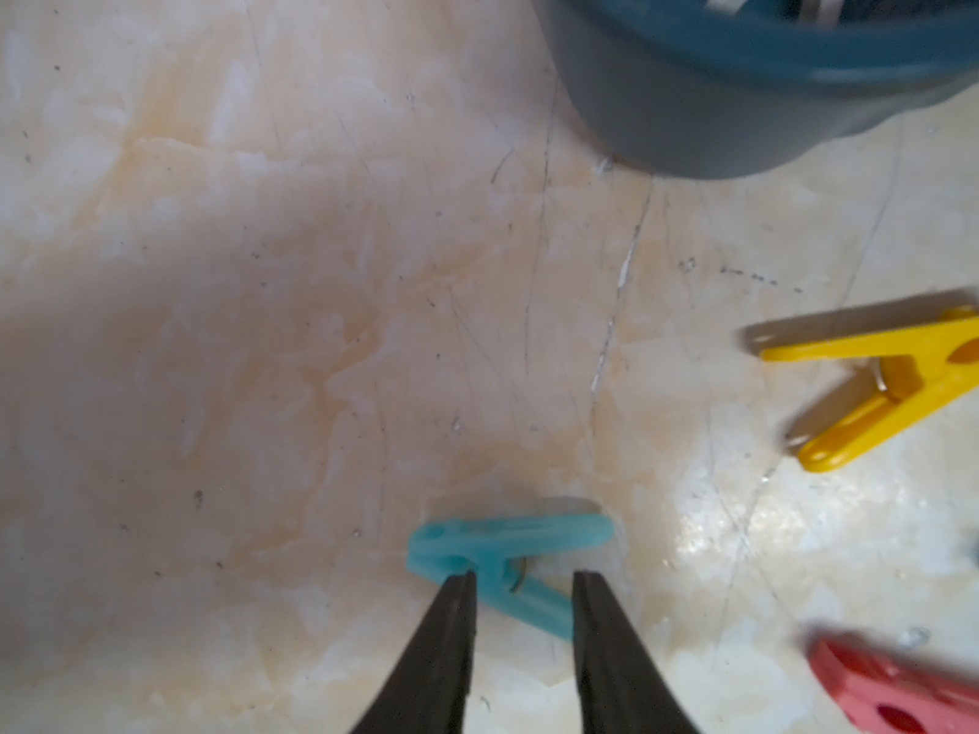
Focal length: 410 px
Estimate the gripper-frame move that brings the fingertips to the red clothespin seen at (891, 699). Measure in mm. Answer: Right: 87 mm, down: 22 mm, back: 10 mm
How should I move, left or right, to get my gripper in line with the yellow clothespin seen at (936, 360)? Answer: Right
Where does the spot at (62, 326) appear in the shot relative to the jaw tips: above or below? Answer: Above
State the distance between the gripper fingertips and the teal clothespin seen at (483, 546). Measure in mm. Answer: 21 mm
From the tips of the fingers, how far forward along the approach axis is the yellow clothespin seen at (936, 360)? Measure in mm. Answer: 21 mm
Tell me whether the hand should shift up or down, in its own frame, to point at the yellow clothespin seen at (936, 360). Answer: Up
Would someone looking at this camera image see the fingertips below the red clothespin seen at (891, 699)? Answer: No
